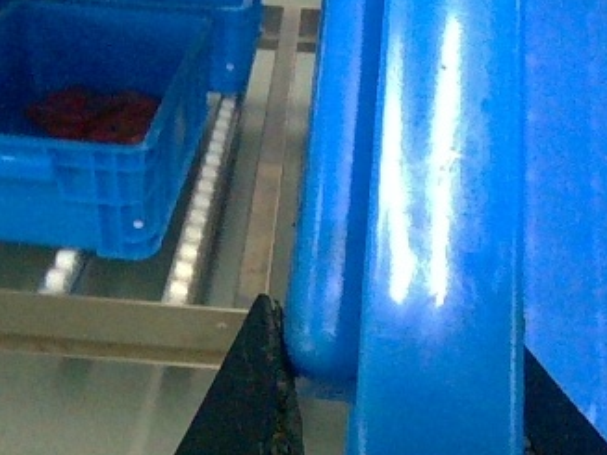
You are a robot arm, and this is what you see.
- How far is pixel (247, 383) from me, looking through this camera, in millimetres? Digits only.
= 86
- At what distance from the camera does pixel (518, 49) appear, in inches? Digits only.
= 3.1
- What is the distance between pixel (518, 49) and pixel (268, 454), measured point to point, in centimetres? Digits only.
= 5.0
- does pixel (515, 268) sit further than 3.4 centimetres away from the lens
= yes
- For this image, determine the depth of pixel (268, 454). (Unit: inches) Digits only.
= 3.1
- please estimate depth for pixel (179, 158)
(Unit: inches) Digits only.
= 39.8
